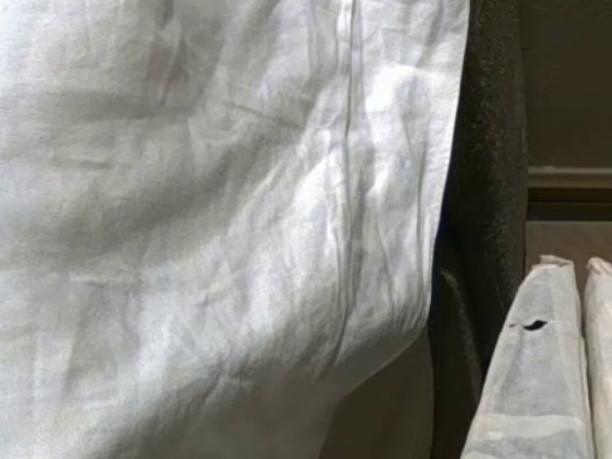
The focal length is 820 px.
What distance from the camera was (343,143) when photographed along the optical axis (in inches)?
10.30

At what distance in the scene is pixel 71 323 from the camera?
0.186 metres

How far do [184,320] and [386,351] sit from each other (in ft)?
0.264

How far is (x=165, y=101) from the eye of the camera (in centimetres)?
21.8

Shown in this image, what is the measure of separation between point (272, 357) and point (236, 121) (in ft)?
0.216

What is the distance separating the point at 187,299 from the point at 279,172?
5.4 centimetres

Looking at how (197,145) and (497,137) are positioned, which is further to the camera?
(497,137)

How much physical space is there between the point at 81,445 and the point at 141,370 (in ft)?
0.070

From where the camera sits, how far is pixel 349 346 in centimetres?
24.2

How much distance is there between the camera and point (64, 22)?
0.203m

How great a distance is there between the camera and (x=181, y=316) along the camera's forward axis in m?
0.203

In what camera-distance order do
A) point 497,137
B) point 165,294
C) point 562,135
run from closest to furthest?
point 165,294, point 497,137, point 562,135

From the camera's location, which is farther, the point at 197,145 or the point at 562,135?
the point at 562,135

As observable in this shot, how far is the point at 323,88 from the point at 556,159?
655 mm

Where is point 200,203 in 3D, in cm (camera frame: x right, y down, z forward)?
(-2.4, -0.6, 22.0)

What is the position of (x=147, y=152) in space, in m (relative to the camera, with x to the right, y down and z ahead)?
(-0.035, -0.017, 0.210)

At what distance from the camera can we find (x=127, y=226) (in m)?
0.202

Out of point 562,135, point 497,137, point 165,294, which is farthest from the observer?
point 562,135

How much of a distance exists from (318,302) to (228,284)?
26 mm

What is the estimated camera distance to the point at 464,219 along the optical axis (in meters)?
0.544

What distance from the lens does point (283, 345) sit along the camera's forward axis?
217 millimetres

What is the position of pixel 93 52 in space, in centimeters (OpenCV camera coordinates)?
(-4.5, -3.9, 20.4)
